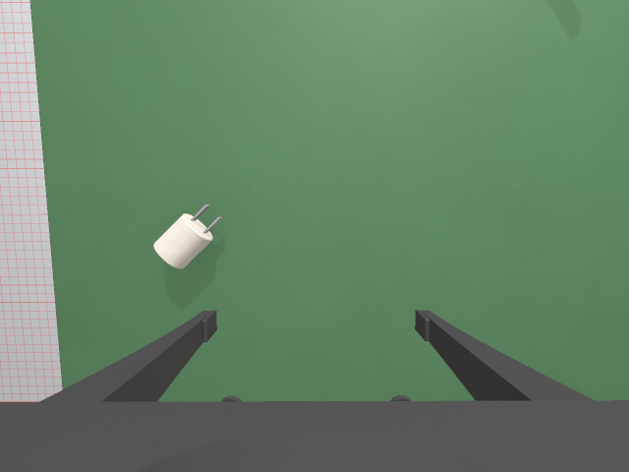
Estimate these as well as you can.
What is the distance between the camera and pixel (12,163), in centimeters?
88.3 centimeters
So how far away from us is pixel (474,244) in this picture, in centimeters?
24.2 centimeters
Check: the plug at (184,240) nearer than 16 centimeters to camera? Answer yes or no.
no
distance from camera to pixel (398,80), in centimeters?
23.0 centimeters
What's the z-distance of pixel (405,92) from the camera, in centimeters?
23.1 centimeters
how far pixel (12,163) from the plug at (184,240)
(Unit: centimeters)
104.8 centimeters
